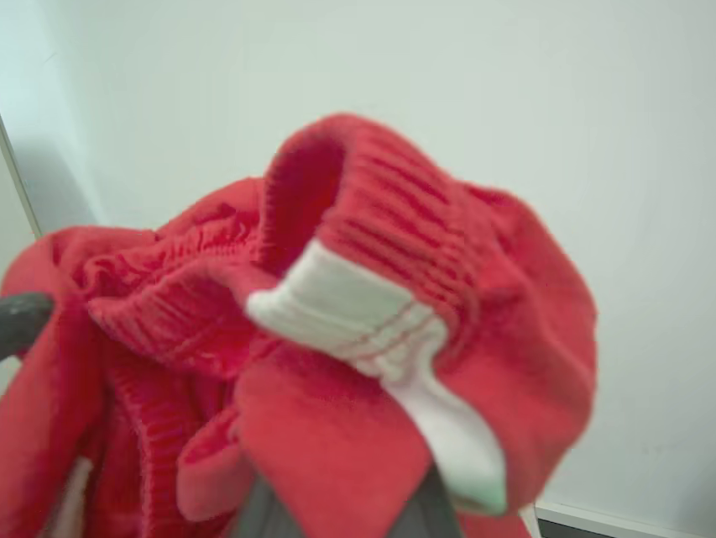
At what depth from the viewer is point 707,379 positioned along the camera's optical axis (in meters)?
0.428

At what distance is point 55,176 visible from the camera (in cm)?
78.2

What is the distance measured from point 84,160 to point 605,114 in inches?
36.94

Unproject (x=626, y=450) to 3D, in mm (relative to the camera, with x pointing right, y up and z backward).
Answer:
(339, -228, -496)

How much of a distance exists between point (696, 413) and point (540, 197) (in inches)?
11.89

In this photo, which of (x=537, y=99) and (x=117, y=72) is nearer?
(x=537, y=99)

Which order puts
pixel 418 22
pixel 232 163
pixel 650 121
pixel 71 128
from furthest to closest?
1. pixel 71 128
2. pixel 232 163
3. pixel 418 22
4. pixel 650 121

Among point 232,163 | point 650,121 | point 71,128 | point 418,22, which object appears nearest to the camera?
point 650,121

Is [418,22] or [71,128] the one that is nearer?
[418,22]

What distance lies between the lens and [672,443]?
0.467 metres

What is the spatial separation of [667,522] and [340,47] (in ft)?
2.410

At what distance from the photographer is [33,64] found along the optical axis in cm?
74.6

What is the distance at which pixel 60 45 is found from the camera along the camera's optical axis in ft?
2.556

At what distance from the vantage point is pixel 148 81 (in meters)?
0.691

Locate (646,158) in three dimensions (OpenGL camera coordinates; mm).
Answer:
(275, 105, -396)

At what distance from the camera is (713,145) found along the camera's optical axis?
1.207 ft

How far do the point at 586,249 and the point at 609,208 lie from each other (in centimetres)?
4.7

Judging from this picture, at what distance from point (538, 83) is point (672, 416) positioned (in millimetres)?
402

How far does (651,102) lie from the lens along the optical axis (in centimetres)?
38.1

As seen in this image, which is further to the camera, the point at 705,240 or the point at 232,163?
the point at 232,163

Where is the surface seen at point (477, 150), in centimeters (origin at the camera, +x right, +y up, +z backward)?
(13.2, 13.2, -47.1)

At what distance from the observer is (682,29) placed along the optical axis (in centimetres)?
35.5

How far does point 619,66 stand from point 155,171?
2.353 ft
